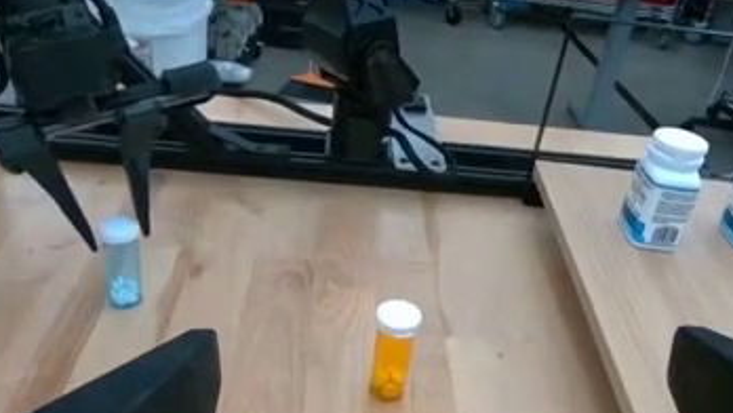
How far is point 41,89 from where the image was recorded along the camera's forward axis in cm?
38.0

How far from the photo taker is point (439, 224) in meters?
0.602

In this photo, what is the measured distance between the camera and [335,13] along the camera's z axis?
1.861ft

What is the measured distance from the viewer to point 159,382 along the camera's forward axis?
0.083 meters

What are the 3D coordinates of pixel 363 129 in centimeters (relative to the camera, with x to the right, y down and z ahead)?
(-0.3, -7.1, 63.5)

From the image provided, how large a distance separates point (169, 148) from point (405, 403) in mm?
344

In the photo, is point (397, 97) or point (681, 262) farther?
point (397, 97)

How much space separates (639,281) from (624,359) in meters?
0.091

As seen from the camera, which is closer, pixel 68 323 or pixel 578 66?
pixel 68 323

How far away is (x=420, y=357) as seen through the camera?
45.1 cm

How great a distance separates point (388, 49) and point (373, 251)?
0.174 meters

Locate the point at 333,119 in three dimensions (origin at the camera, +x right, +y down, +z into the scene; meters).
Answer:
(-0.030, -0.081, 0.643)

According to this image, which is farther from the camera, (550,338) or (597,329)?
(550,338)

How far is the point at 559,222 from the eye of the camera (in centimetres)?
53.6

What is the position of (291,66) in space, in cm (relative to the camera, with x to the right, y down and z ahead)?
(-35.5, -66.5, 328.9)

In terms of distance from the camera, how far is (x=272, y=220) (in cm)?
58.1

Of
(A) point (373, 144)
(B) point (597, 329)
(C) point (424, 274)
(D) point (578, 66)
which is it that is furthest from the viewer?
(D) point (578, 66)

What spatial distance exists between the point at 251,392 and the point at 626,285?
265 millimetres

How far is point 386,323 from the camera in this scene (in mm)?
384

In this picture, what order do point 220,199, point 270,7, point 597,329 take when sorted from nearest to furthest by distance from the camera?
point 597,329, point 220,199, point 270,7

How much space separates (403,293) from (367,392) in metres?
0.108

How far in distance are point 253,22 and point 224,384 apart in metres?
3.006

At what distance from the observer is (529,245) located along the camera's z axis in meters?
0.585
